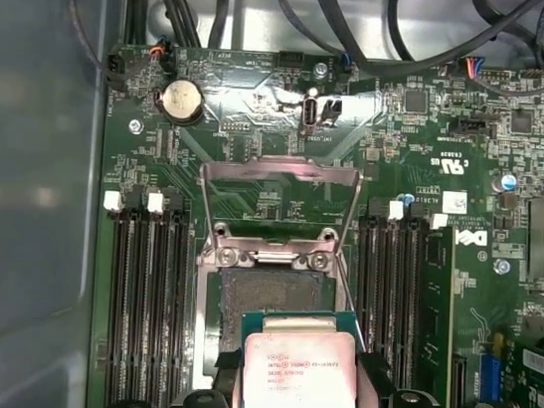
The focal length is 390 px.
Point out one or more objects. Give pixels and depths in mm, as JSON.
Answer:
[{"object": "green motherboard", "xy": [438, 273], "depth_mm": 184}, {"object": "dark square socket", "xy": [264, 296], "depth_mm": 199}]

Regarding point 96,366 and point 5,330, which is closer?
point 5,330

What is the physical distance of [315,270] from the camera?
0.20 m

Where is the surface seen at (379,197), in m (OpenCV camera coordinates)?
(0.057, -0.003, 0.209)

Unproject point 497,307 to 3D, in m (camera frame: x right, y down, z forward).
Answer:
(0.120, 0.055, 0.204)

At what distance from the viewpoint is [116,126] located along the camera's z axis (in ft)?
0.68

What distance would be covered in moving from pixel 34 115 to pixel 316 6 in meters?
0.16

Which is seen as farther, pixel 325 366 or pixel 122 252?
pixel 122 252

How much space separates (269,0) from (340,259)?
0.503 ft

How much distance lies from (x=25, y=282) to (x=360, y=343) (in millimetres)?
130

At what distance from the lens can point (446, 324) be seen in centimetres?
17.3

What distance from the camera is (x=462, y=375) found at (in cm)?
19.2

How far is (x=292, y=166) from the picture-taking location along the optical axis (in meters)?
0.15

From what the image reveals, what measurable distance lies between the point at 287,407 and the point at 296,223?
9.2cm

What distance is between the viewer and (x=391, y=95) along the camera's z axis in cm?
21.3

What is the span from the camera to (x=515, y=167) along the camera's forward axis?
8.29 inches

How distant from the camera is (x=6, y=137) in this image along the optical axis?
0.14 metres
